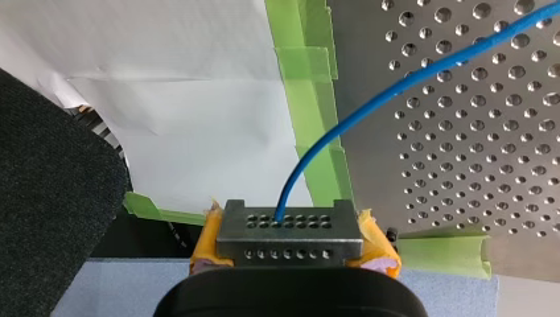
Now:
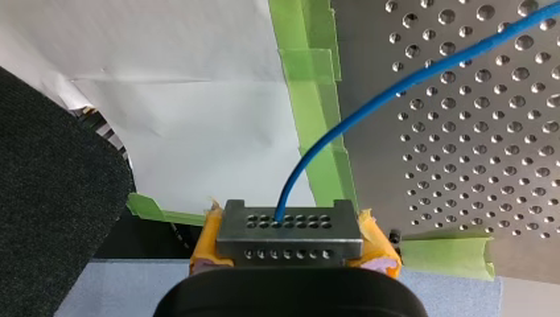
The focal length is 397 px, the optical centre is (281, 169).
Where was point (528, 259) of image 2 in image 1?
[525, 257]
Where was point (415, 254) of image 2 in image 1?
[412, 252]
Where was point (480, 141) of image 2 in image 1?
[476, 140]
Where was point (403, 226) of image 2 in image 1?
[400, 225]
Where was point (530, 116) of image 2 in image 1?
[526, 115]
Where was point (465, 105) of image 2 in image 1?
[461, 103]
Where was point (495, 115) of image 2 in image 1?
[492, 114]
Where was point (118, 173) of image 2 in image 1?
[114, 172]
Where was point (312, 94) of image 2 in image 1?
[308, 92]
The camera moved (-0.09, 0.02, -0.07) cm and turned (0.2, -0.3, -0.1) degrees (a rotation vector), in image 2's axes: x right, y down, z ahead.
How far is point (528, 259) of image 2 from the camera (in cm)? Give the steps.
Same point in image 1: (525, 257)
Lens distortion: small
With the camera's turn undone = (525, 257) rotated by (-0.2, 0.3, 0.1) degrees = (528, 259)
Disparity in x = 528 - 528 = 0 px, too small to triangulate
Depth by eye ≈ 34.6 cm
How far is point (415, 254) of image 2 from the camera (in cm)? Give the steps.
Same point in image 1: (412, 252)
Lens distortion: small
With the camera's turn undone = (412, 252) rotated by (-0.2, 0.3, 0.1) degrees = (414, 254)
Disparity in x = 414 - 415 = -1 px, too small to triangulate
Depth by eye ≈ 38.6 cm
